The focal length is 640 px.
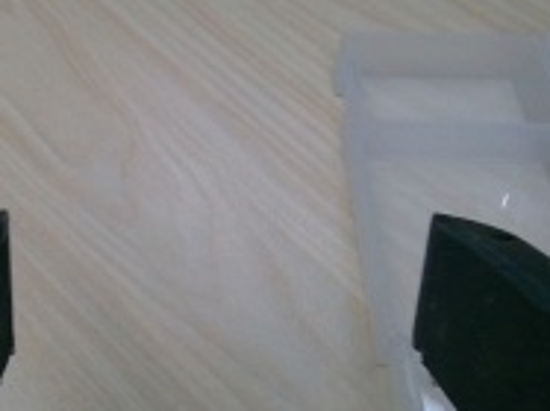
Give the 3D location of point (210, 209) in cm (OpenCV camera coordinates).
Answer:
(-2.2, 0.2, 21.0)

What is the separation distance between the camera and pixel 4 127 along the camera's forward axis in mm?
218

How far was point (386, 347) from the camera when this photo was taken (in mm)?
193

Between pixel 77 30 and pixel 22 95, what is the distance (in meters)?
0.041

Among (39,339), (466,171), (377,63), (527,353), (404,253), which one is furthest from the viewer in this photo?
(377,63)

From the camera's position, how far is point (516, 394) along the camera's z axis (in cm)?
8.5

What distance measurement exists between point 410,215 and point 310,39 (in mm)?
87

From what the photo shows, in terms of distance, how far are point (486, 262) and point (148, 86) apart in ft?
0.568

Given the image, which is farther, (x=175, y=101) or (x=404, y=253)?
(x=175, y=101)

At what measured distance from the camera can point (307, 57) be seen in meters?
0.257

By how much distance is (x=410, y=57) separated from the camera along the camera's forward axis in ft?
0.859

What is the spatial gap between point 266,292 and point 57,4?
0.155m

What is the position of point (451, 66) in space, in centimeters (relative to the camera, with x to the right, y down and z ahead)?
(6.6, -5.4, 26.3)

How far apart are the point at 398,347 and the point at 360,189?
0.055 metres

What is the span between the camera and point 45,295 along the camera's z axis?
0.185 meters

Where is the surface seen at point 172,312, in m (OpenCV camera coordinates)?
(-0.031, 0.032, 0.188)

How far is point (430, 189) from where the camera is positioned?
229 mm

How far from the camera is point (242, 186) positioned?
21.7 cm

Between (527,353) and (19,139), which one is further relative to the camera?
(19,139)

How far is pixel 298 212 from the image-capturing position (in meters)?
0.215

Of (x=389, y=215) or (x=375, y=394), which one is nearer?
(x=375, y=394)

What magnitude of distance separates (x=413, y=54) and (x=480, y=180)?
6.0 centimetres

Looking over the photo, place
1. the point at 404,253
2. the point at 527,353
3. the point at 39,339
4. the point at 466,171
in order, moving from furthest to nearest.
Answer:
the point at 466,171 → the point at 404,253 → the point at 39,339 → the point at 527,353
